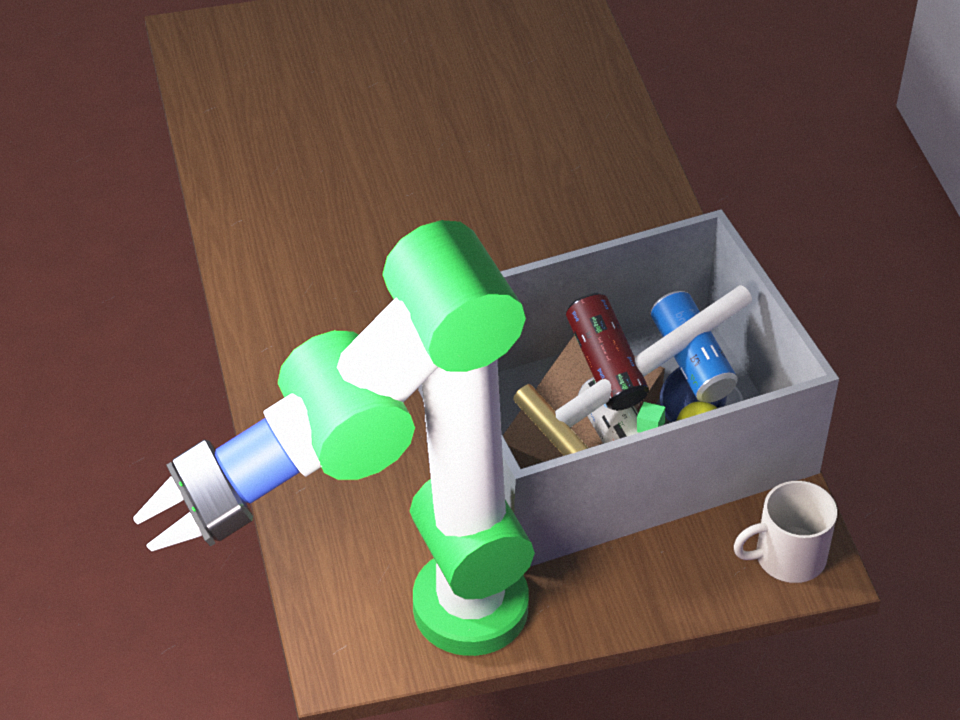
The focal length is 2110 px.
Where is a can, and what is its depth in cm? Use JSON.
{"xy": [607, 350], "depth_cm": 243.0}
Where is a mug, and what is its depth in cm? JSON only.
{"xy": [792, 532], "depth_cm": 246.4}
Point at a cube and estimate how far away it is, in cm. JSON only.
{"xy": [650, 417], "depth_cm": 241.3}
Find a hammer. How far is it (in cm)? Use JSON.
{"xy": [602, 389], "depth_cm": 241.4}
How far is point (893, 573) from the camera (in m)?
3.33
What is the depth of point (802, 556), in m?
2.38
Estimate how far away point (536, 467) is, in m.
2.31
